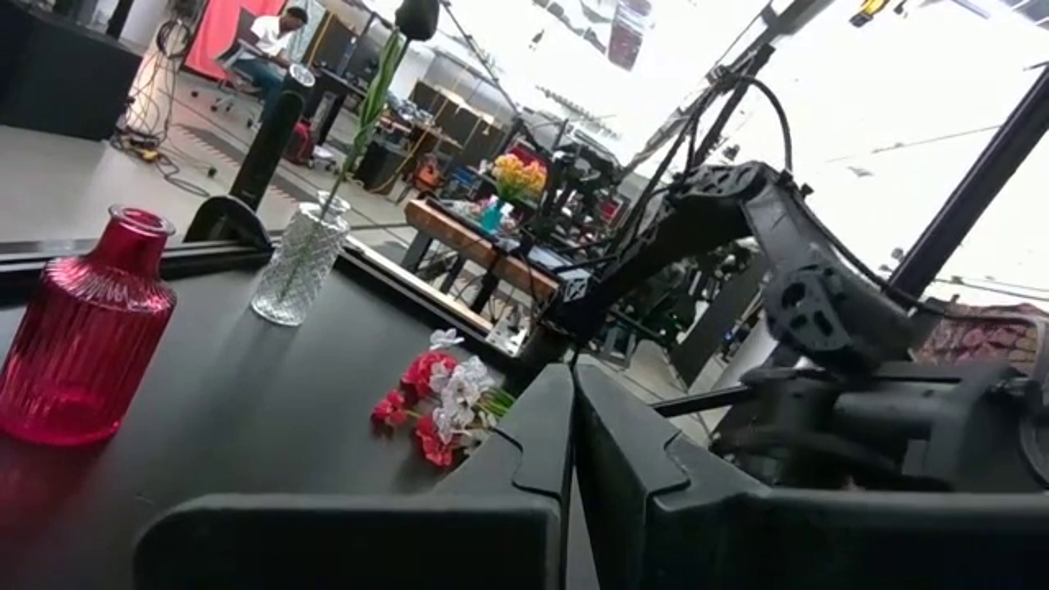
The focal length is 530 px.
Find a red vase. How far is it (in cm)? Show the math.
Location: (100, 308)
Edge pixels: (41, 443), (142, 212)
Size in the image = sqrt((142 - 41)^2 + (443 - 212)^2) = 252 px
Actual size ≈ 13.5 cm
Distance = focal length * actual size / size in the image = 530 * 13.5 / 252 = 28.4 cm
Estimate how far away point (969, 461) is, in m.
0.222
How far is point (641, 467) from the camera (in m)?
0.065
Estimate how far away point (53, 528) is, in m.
0.244
